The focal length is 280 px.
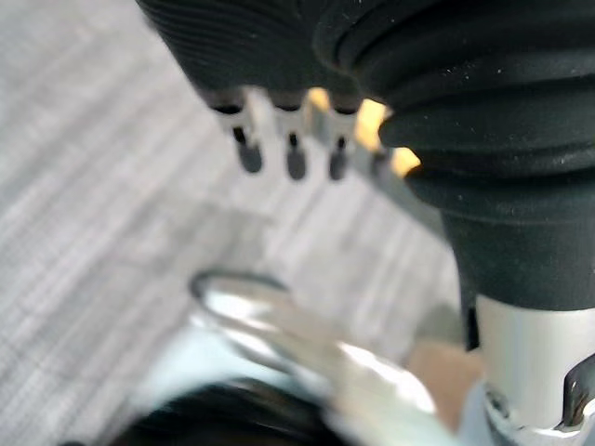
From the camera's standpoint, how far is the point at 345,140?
15.9 centimetres

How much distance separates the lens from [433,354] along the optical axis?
1.972 ft

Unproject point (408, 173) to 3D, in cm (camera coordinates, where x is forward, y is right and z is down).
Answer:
(8.0, 2.9, -1.7)

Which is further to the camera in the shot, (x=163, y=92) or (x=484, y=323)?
(x=163, y=92)

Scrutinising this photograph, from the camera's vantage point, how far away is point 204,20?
0.234ft

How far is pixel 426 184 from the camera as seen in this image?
72 mm

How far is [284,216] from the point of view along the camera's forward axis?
626 millimetres

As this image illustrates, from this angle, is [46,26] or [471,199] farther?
[46,26]

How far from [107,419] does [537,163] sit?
25.57 inches

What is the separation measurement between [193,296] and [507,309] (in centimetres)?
55.0

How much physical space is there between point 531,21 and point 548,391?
10.4cm

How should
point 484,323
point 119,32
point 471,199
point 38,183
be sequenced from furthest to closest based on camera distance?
point 119,32
point 38,183
point 484,323
point 471,199

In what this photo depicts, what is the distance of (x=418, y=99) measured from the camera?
61mm

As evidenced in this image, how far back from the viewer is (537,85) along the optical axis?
0.047 metres

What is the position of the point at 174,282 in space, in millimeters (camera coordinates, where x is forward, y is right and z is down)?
(539, -252, 93)

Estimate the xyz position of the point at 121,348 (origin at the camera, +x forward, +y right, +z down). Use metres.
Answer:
(0.497, -0.324, 0.202)

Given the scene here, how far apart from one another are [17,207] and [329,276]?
1.922ft

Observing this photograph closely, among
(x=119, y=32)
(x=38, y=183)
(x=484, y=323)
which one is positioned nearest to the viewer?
(x=484, y=323)

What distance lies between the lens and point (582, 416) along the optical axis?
0.102m

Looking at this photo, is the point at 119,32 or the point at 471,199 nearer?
the point at 471,199

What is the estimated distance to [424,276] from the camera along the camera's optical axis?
0.705 metres

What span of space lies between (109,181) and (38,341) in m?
0.292

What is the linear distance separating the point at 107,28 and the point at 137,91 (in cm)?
14.9
